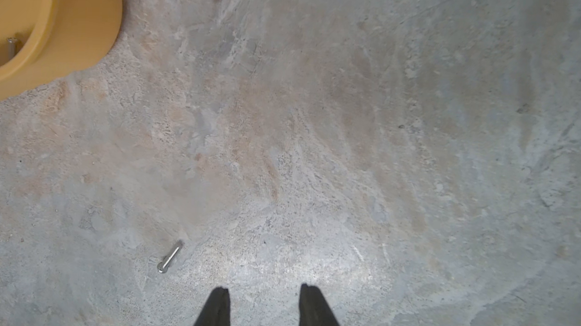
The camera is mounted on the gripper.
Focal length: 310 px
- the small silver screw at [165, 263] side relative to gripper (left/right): left
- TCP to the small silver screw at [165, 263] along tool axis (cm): 9.0
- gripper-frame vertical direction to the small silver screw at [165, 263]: down
